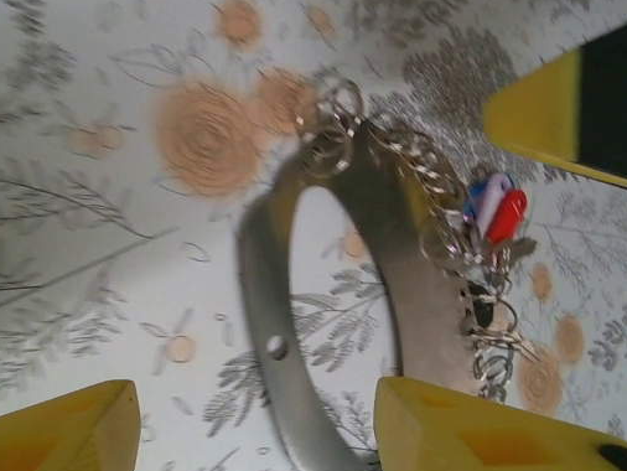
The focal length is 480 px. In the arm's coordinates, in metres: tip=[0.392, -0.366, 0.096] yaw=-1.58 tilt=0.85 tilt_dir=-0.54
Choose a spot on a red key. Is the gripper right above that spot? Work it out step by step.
Red key: at (511, 210)
Going straight down, the gripper lands at: (142, 379)
Error right in the image ≈ 0.195 m
Error up in the image ≈ 0.080 m
Image right, in the arm's axes = (cos(yaw), sin(yaw)) = (cos(-1.58), sin(-1.58)) = (-0.009, -1.000)
Image up, in the arm's axes = (-sin(yaw), cos(yaw)) = (1.000, -0.009)
Move = error right × image right + error up × image up = 0.195 × (-0.009, -1.000) + 0.080 × (1.000, -0.009) = (0.078, -0.196) m
Goal = tip + move = (0.392, -0.366) + (0.078, -0.196) = (0.470, -0.562) m
Length of the move = √(0.078² + (-0.196)²) = 0.211 m
Lined up (within 0.02 m)? 0.211 ≥ 0.02, so no
